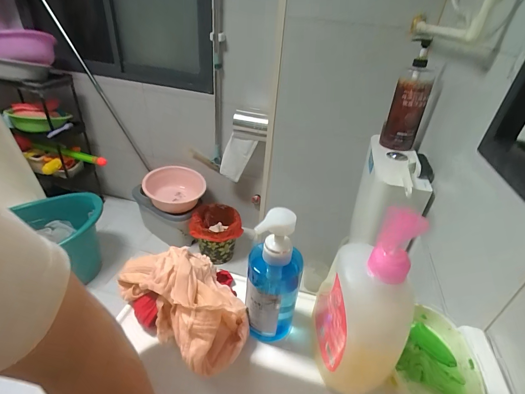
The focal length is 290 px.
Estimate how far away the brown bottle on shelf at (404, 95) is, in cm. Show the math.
Endpoints: (430, 39), (392, 149)
True size ≈ 32.9 cm
Apparent size = sqrt((430 - 392)^2 + (149 - 39)^2) = 116 px
Distance = focal length * true size / apparent size = 290 * 32.9 / 116 = 82.2 cm
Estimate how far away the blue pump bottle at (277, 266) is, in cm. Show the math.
Endpoints: (281, 206), (266, 342)
True size ≈ 17.2 cm
Apparent size = sqrt((281 - 266)^2 + (342 - 206)^2) = 137 px
Distance = focal length * true size / apparent size = 290 * 17.2 / 137 = 36.4 cm
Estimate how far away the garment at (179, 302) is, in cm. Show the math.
Endpoints: (130, 258), (226, 368)
True size ≈ 20.2 cm
Apparent size = sqrt((226 - 130)^2 + (368 - 258)^2) = 146 px
Distance = focal length * true size / apparent size = 290 * 20.2 / 146 = 40.1 cm
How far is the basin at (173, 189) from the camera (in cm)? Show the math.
Endpoints: (141, 187), (206, 187)
True size ≈ 39.0 cm
Apparent size = 206 - 141 = 65 px
Distance = focal length * true size / apparent size = 290 * 39.0 / 65 = 174.0 cm
